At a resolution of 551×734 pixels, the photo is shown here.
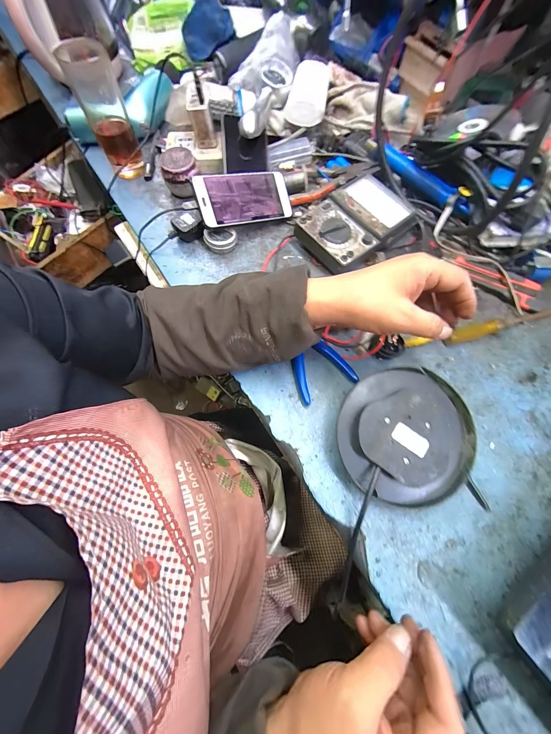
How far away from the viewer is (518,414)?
0.36 metres

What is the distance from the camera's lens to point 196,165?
45.6cm

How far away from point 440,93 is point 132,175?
1.771 feet

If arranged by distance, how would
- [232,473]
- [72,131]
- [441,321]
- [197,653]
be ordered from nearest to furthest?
1. [197,653]
2. [441,321]
3. [232,473]
4. [72,131]

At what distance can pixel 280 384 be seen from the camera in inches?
14.19

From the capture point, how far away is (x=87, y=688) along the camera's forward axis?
11.9cm

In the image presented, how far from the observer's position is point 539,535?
305mm

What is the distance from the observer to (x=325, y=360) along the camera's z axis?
1.241 ft

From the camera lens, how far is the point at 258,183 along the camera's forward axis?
1.445ft

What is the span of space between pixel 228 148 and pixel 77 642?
0.63m

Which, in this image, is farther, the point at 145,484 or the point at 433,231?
the point at 433,231

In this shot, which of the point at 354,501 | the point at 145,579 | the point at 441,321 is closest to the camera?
the point at 145,579

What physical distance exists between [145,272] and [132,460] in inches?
14.04

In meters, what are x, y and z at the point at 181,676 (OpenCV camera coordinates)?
(-0.067, 0.222, 0.195)

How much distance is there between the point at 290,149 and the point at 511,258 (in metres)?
0.41

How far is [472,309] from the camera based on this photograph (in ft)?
0.89

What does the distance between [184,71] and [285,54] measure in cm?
21.7

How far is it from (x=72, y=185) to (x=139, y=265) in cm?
40.5

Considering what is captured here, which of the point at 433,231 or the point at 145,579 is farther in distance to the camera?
the point at 433,231

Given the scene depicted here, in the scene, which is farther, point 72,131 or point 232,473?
point 72,131

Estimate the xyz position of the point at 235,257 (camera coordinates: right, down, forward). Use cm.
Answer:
(-6.5, -17.8, 44.1)

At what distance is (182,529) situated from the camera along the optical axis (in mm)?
222

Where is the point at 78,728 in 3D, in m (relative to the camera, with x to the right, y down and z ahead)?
(-0.083, 0.152, 0.114)
